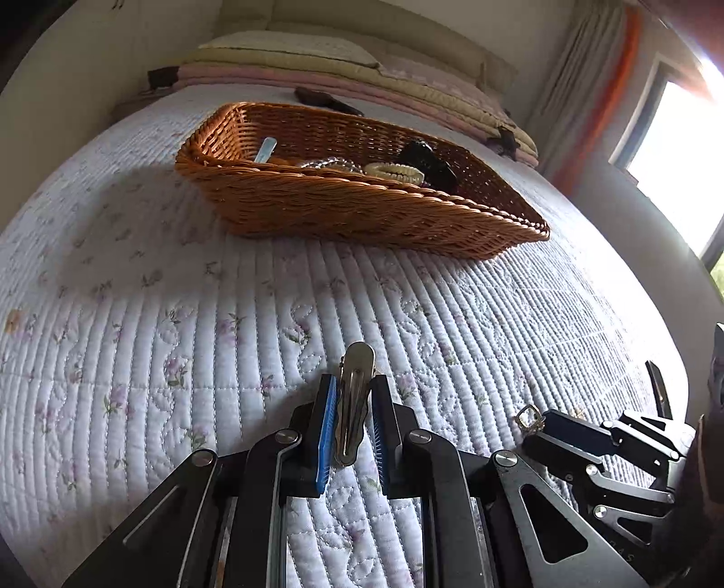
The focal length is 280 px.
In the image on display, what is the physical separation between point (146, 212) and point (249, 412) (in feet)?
0.579

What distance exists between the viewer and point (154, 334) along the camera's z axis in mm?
113

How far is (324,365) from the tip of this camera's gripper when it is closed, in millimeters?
17

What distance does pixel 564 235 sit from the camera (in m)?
0.454

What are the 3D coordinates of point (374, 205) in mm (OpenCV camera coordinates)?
(11, -58, 150)

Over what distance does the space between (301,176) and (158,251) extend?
107 mm

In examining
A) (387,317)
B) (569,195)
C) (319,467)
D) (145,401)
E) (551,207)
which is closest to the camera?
(319,467)

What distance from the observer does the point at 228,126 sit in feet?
0.590

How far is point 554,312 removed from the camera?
0.233 meters

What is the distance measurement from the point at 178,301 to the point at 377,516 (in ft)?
0.471

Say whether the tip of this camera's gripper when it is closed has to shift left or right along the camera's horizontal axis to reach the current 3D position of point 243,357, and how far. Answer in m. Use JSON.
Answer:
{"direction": "left", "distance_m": 0.053}

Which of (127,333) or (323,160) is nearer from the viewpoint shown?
(127,333)

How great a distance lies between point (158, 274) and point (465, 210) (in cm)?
18.9

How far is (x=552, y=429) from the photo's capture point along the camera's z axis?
13.5cm

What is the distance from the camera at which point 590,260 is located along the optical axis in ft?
1.419

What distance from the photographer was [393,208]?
0.155 metres

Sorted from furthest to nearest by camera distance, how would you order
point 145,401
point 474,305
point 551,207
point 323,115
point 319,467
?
point 551,207 > point 323,115 > point 474,305 > point 145,401 > point 319,467

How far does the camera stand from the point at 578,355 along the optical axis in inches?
7.95

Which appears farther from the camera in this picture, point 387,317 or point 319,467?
point 387,317

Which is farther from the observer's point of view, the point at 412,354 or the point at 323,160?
the point at 323,160

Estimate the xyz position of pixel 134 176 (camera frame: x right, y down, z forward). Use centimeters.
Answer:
(-22.2, -13.3, 19.0)

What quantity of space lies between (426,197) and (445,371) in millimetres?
98

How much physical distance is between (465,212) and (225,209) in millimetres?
144

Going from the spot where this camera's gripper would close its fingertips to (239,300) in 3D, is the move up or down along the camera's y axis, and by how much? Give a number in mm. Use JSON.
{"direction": "up", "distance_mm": 40}

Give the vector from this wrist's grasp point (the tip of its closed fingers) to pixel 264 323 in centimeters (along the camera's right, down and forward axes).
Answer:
(-4.7, -2.8, 0.8)

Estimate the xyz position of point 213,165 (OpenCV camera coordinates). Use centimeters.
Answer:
(-6.8, -6.9, 10.8)

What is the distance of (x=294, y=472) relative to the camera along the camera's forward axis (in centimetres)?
7.0
